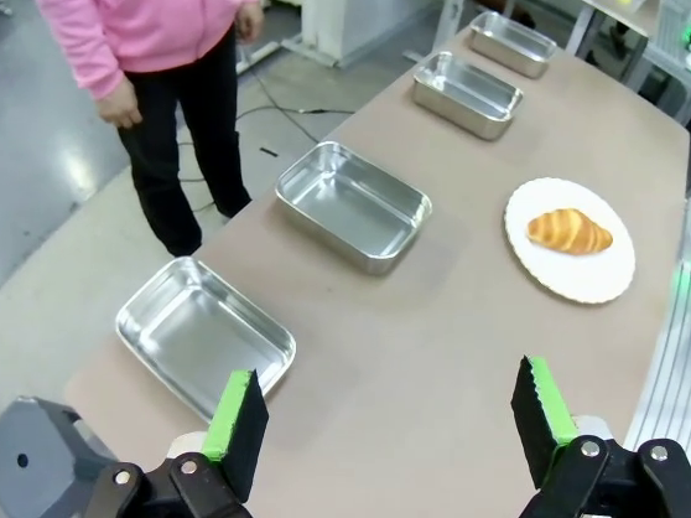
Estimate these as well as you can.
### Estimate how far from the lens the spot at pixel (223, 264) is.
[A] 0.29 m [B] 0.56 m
B

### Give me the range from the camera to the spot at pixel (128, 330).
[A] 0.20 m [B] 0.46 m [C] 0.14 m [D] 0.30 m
B

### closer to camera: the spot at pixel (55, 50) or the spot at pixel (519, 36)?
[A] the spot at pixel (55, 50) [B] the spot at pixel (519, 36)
B

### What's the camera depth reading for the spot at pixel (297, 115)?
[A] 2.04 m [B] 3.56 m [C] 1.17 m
A

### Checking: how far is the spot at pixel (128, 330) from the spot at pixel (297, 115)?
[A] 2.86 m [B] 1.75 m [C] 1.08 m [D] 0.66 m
B

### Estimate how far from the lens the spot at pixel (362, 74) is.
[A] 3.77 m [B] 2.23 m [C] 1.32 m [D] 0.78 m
B

